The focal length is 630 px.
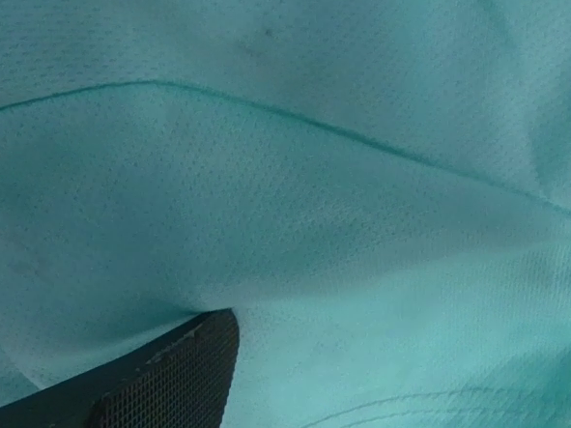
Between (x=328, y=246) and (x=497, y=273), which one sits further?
(x=497, y=273)

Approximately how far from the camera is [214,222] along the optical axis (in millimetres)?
143

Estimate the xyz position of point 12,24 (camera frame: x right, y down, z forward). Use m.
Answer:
(-0.045, -0.032, 0.118)

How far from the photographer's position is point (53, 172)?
0.134 meters

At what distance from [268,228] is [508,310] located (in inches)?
3.33

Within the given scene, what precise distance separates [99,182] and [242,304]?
0.142 ft

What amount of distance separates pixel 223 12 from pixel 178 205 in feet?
0.134

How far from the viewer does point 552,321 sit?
7.49 inches

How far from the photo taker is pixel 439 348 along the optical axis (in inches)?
7.32

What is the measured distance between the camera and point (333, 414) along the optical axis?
19.0cm

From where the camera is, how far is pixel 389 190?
150mm

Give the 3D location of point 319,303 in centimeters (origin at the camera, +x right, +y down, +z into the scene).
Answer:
(0.9, 2.3, 16.1)

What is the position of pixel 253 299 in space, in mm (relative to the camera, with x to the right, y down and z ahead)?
(-7, 21, 155)

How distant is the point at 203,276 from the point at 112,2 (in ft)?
0.195

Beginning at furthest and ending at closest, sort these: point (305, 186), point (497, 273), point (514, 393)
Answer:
point (514, 393) → point (497, 273) → point (305, 186)

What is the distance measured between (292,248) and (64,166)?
0.162ft

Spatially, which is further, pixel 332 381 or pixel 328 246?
pixel 332 381

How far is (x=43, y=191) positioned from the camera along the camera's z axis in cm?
13.5

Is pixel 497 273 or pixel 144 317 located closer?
pixel 144 317

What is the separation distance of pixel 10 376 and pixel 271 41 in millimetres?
95

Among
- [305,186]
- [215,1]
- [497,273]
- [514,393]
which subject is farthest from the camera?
[514,393]

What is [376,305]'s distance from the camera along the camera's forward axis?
0.551ft

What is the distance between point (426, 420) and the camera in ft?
0.659
